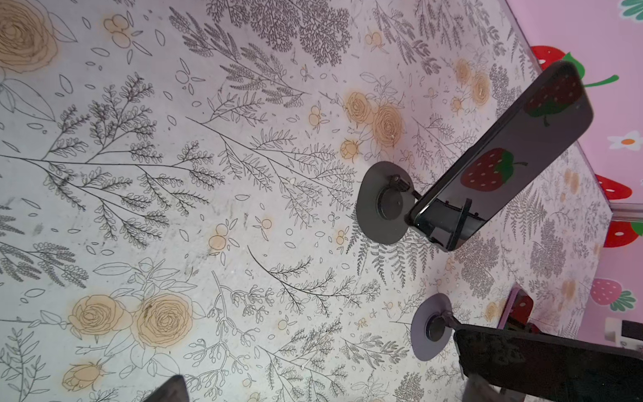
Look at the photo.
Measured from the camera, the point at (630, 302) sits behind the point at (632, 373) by 389 millimetres.
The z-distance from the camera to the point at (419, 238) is 327 millimetres.
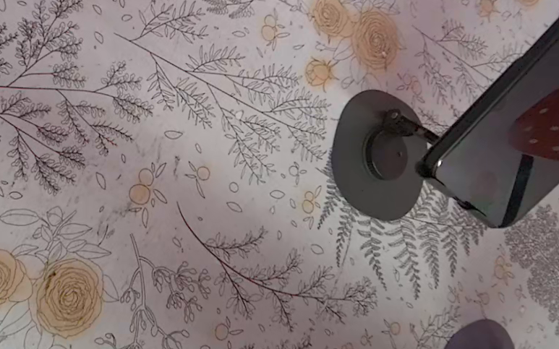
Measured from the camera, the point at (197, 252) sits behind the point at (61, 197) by 46 millimetres.
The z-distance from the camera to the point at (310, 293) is 332 millimetres.
